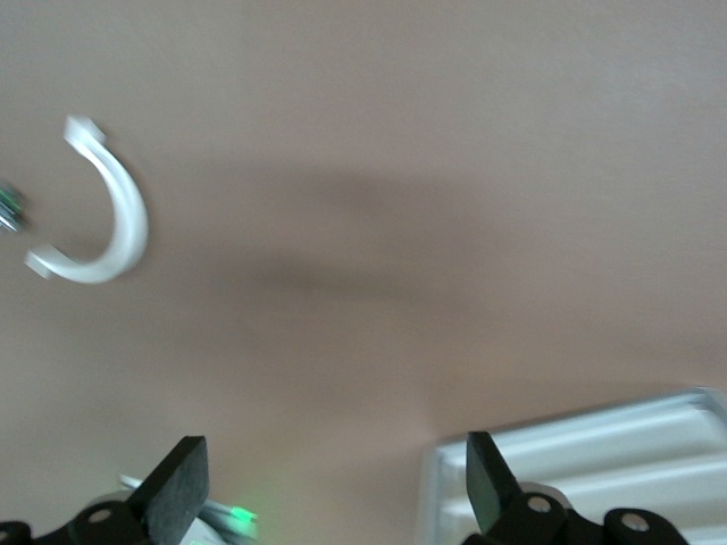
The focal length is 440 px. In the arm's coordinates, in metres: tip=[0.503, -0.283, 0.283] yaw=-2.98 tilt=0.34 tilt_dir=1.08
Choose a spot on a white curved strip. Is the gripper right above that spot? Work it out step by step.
White curved strip: at (127, 244)
Going straight down, the gripper lands at: (417, 239)
Error right in the picture ≈ -0.320 m
Error up in the picture ≈ -0.016 m
Picture right, in the arm's axes = (cos(yaw), sin(yaw)) = (cos(-2.98), sin(-2.98)) = (-0.987, -0.161)
Picture up, in the arm's axes = (-sin(yaw), cos(yaw)) = (0.161, -0.987)
Move = error right * picture right + error up * picture up = -0.320 * (-0.987, -0.161) + (-0.016) * (0.161, -0.987) = (0.313, 0.067) m
Target = tip + move = (0.503, -0.283) + (0.313, 0.067) = (0.816, -0.216) m
Length of the move = sqrt(0.313^2 + 0.067^2) = 0.320 m
Lined up (within 0.02 m)? 0.320 >= 0.02, so no
